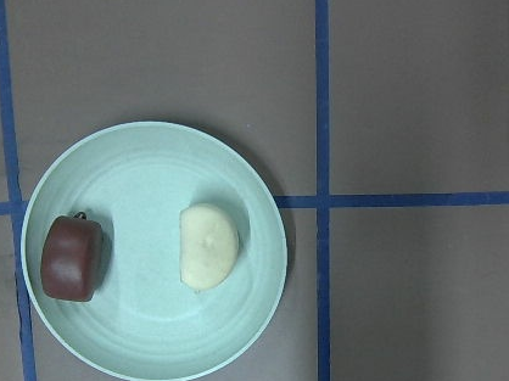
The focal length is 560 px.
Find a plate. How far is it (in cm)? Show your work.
Location: (145, 329)
Edges: (59, 157), (247, 346)
Span in pixels = sqrt((247 - 59)^2 + (346 - 157)^2) = 267 px
Actual span ≈ 20.1 cm
Distance = focal length * actual span / span in pixels = 560 * 20.1 / 267 = 42.2 cm
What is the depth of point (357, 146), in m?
0.443
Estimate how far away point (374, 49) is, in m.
0.432
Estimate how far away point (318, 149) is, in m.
0.442
